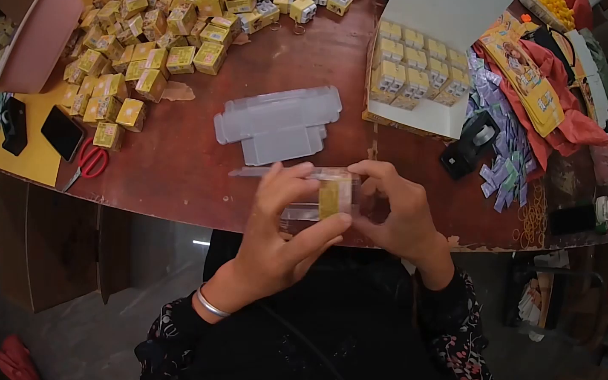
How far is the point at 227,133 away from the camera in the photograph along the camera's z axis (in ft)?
1.31

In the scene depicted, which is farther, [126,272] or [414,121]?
[126,272]

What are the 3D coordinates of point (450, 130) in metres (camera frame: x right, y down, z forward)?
(0.313, -0.124, 0.484)

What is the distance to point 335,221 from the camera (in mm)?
217

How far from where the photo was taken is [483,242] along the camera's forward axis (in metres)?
0.47

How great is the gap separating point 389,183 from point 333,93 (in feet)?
0.82

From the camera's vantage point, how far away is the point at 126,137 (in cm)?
40.4

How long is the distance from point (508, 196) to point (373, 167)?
0.46 meters

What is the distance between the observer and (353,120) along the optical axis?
46.3 cm

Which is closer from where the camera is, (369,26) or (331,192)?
(331,192)

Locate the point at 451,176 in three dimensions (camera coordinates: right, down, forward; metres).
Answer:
(0.299, -0.024, 0.469)

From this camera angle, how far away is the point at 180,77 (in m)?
0.43

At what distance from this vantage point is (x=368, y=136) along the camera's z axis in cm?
46.5

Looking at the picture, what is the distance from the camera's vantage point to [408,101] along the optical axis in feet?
1.46

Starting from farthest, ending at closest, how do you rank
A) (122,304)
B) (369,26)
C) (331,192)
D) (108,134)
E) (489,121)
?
(122,304) → (369,26) → (489,121) → (108,134) → (331,192)

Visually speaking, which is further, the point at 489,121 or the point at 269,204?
the point at 489,121

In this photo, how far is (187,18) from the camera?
360 millimetres

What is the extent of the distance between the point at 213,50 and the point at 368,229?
1.317ft

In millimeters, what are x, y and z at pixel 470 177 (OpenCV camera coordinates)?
(355, -23, 476)

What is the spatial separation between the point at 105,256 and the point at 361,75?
3.202ft

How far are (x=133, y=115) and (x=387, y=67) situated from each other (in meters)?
0.45

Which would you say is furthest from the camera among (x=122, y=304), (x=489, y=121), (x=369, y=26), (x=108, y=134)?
(x=122, y=304)

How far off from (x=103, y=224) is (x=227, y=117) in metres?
0.67
